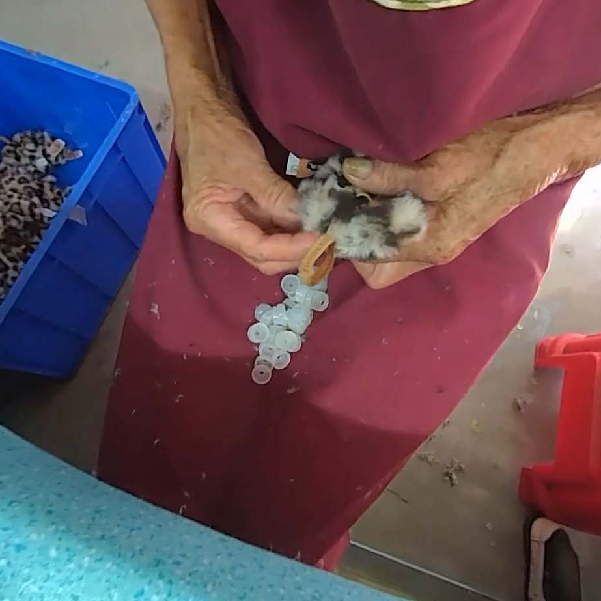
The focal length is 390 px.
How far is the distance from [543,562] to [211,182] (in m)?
0.924

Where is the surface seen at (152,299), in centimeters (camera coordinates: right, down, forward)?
(-12.0, 0.0, 31.9)

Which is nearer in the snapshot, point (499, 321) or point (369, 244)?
point (369, 244)

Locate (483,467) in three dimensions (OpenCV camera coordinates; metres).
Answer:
(0.414, 0.378, 0.880)

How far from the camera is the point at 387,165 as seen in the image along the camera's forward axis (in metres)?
0.227

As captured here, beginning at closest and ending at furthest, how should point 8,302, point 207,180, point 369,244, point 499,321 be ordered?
point 369,244, point 207,180, point 499,321, point 8,302

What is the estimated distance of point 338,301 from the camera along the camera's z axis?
0.324 m

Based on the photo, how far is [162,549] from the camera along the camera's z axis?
14.7 centimetres

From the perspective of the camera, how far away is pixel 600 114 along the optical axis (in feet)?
0.638

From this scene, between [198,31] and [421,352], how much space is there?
26.7 centimetres

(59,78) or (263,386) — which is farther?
(59,78)

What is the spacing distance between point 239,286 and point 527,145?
0.738ft

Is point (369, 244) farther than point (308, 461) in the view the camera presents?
No

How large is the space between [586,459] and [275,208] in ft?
2.502

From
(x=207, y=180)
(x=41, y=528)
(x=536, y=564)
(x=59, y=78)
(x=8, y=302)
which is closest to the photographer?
(x=41, y=528)

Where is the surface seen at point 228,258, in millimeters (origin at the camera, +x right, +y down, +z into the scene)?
(-61, -35, 333)

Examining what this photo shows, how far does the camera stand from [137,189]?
0.877 metres

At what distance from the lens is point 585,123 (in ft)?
0.640

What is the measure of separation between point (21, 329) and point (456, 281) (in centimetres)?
72.1

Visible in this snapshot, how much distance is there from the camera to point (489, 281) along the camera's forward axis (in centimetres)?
30.0

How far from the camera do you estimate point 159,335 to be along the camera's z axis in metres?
0.307

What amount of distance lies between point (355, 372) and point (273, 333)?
0.282ft

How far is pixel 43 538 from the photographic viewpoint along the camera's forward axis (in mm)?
139
